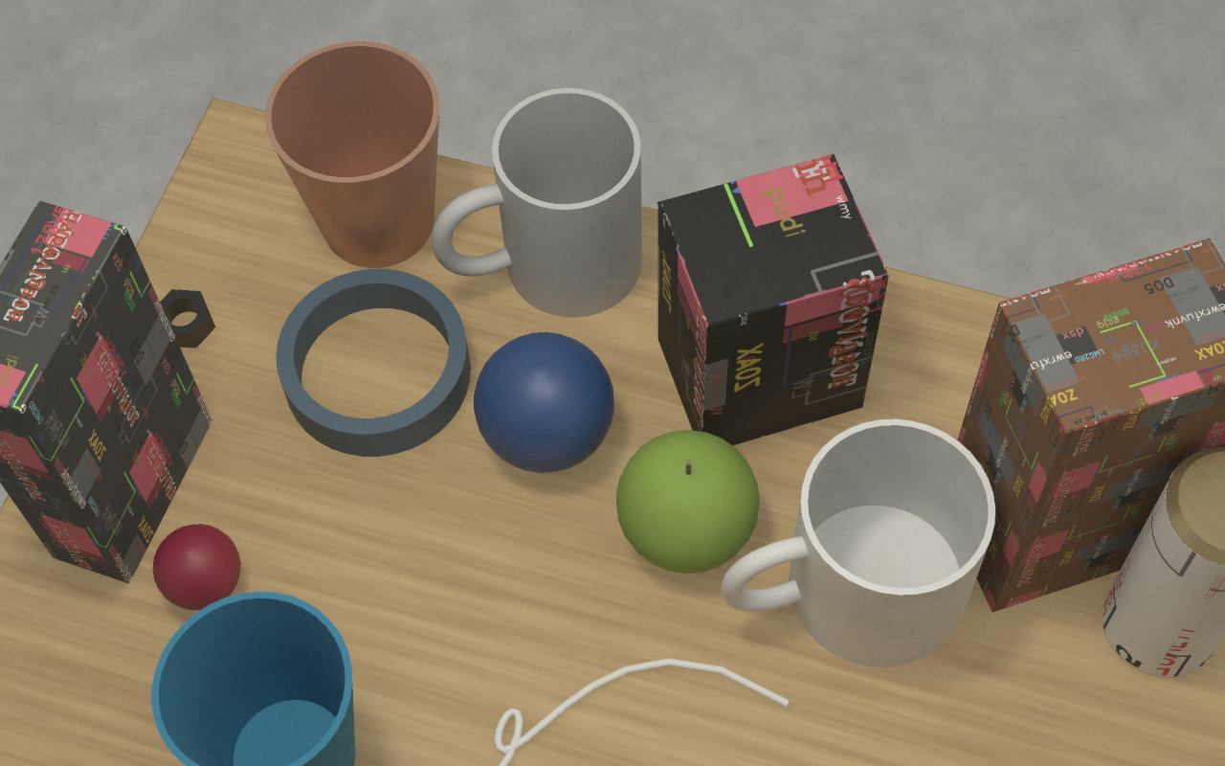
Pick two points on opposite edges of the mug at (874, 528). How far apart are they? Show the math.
Actual size ≈ 11.4 cm
Edge pixels: (820, 645), (923, 424)
Apparent size = sqrt((923 - 820)^2 + (645 - 424)^2) = 244 px
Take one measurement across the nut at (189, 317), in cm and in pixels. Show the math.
Actual size ≈ 3.0 cm
Edge pixels: (177, 289), (200, 342)
Apparent size = sqrt((200 - 177)^2 + (342 - 289)^2) = 58 px
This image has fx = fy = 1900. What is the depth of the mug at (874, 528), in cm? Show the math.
Distance from the camera = focal length * actual size / apparent size = 1900 * 11.4 / 244 = 88.8 cm
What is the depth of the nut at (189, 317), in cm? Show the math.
Distance from the camera = focal length * actual size / apparent size = 1900 * 3.0 / 58 = 98.3 cm
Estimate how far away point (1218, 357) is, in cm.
73.2
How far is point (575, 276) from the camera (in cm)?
92.5
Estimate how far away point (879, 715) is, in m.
0.855
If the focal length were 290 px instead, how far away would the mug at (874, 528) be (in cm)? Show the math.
Distance from the camera = focal length * actual size / apparent size = 290 * 11.4 / 244 = 13.5 cm
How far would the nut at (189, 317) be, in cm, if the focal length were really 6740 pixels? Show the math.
Distance from the camera = focal length * actual size / apparent size = 6740 * 3.0 / 58 = 348.6 cm
